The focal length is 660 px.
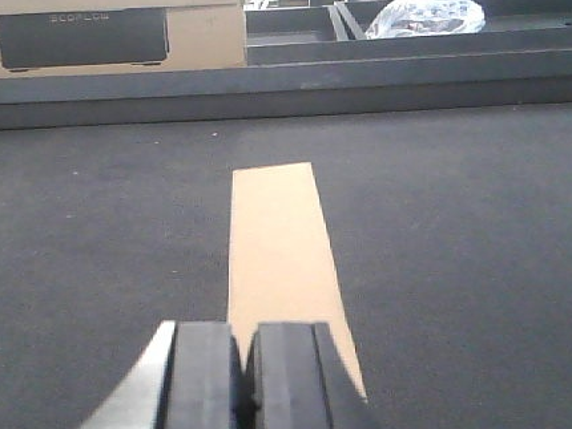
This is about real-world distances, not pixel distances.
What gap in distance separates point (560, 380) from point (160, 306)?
0.309m

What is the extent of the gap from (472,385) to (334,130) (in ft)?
1.645

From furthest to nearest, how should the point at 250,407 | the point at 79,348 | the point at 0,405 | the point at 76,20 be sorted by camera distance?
the point at 76,20, the point at 79,348, the point at 0,405, the point at 250,407

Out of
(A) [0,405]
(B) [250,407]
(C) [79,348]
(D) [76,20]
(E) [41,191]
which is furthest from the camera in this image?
(D) [76,20]

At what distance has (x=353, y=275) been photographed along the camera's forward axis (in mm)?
603

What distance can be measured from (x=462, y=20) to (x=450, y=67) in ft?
2.227

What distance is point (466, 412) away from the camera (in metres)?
0.457

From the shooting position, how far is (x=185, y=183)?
0.779 m

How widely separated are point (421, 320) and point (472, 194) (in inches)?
9.54

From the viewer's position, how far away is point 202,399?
94mm

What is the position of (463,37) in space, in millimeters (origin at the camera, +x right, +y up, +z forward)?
(312, 313, 1181)

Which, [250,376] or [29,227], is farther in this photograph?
[29,227]

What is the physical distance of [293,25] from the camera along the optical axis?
6.017ft

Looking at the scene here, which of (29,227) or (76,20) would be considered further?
(76,20)

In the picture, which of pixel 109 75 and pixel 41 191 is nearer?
pixel 41 191

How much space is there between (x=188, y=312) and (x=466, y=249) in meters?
0.269

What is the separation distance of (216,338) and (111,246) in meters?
0.572

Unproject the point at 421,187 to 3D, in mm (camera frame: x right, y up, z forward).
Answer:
(151, 31, 757)

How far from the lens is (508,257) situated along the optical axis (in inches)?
24.62

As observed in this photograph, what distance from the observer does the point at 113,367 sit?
1.634 ft

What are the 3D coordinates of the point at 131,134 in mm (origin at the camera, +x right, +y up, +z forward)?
(-223, 115, 935)

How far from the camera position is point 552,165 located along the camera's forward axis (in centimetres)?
79.7

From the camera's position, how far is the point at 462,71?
3.159 feet
